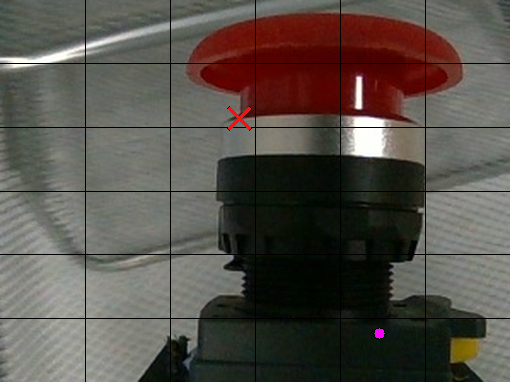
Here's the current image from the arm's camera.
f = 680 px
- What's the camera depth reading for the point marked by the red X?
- 0.087 meters.
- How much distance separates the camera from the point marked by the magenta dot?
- 0.080 meters.
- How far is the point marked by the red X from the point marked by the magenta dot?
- 0.031 meters.
